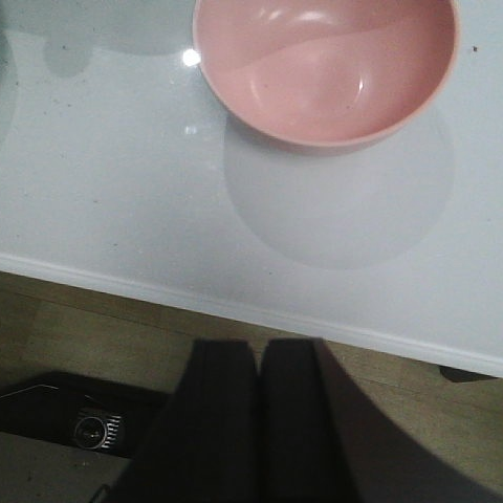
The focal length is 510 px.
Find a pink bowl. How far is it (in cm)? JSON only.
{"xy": [316, 72], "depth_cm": 31.1}
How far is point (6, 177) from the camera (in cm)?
31.0
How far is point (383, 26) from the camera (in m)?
0.303
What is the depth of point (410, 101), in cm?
29.1
